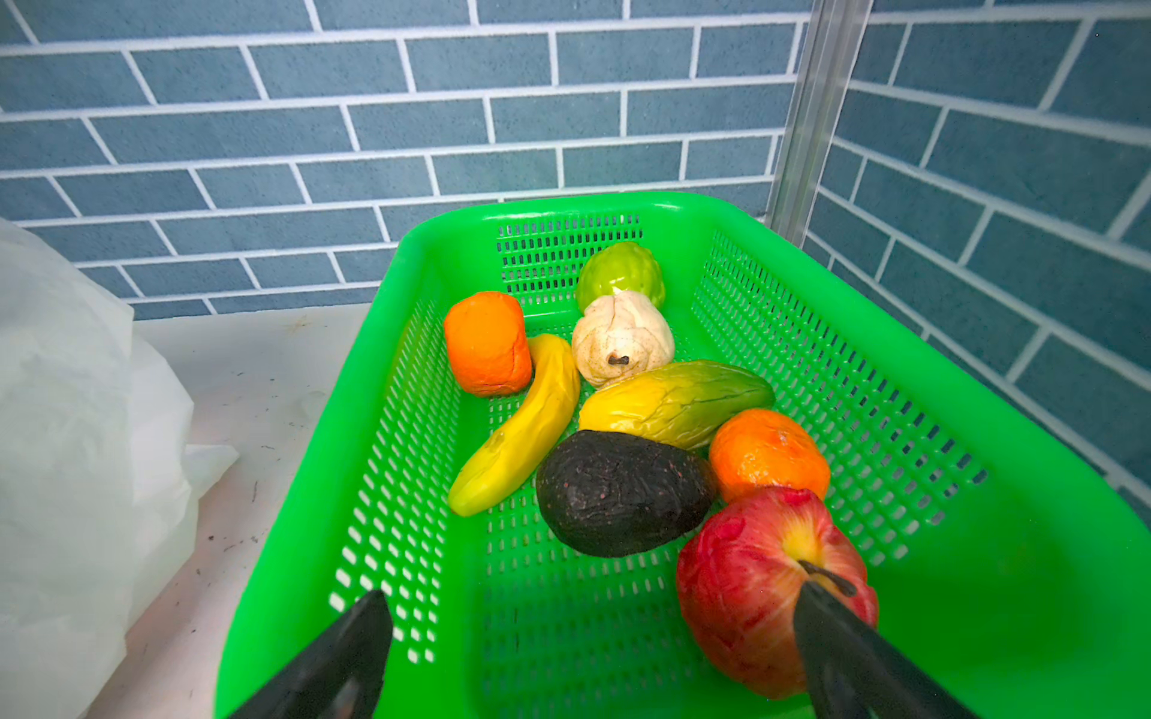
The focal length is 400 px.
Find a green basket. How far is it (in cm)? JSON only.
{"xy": [1005, 550], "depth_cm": 14.4}
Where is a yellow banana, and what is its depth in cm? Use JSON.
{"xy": [501, 465], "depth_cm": 22.6}
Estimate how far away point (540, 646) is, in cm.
18.6
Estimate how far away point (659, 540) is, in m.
0.184
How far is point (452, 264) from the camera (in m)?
0.334
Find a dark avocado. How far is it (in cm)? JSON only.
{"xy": [625, 490], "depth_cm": 18.4}
